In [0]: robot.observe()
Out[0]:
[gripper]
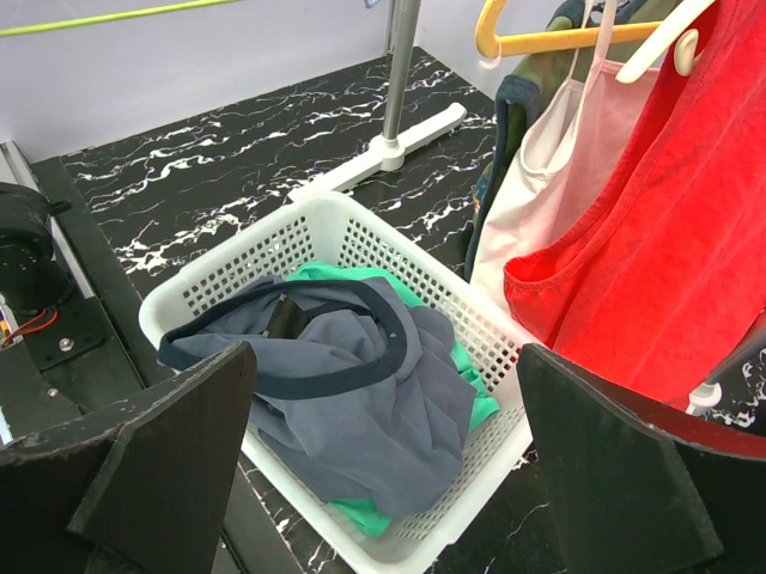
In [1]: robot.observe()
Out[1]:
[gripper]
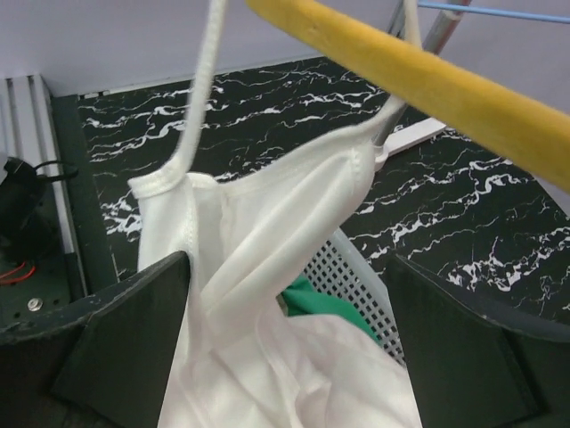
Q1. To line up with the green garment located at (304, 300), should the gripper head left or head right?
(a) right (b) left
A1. a

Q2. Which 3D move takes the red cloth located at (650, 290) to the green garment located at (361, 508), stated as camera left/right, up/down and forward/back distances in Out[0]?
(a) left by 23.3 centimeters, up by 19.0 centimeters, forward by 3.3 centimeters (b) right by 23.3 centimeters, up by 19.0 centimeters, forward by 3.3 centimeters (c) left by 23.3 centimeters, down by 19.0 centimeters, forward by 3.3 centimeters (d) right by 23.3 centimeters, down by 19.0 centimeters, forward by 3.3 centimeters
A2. c

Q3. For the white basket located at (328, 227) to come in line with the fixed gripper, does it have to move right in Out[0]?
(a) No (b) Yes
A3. b

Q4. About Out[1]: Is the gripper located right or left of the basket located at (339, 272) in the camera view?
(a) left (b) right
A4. a

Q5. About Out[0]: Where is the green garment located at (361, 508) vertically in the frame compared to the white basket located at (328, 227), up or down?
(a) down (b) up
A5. a

